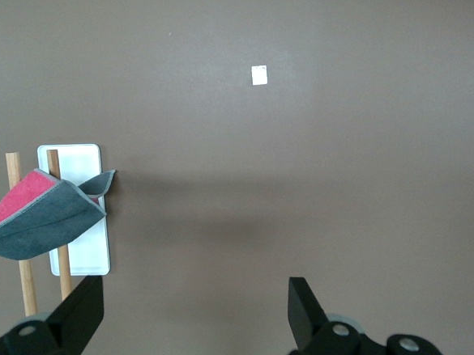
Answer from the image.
Relative to the cloth at pixel [46, 211], the gripper is on the right.
the way the white tray at pixel [80, 161] has to move sideways to be horizontally centred in the shot: right.
